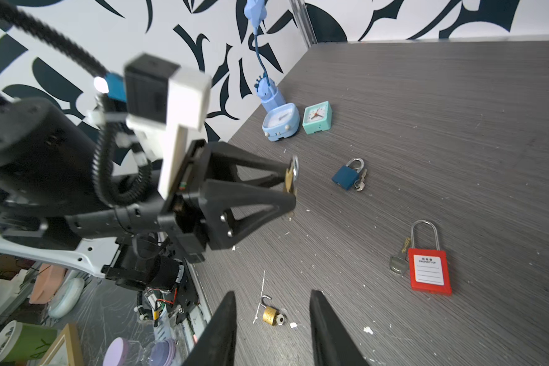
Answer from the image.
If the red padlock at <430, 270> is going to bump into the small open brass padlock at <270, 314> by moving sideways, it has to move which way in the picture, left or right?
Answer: left
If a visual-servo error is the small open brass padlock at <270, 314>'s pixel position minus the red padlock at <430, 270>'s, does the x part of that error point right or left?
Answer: left
